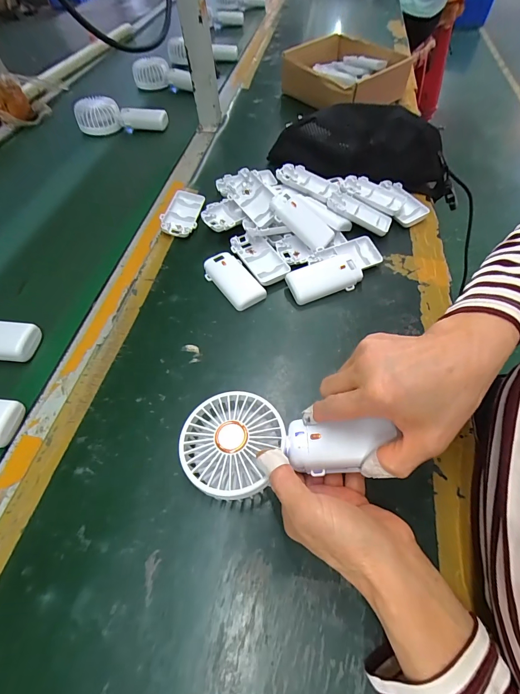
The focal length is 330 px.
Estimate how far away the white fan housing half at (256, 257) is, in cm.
43.6
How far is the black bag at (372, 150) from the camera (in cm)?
53.3
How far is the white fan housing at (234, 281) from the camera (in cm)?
41.8
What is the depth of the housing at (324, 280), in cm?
41.0
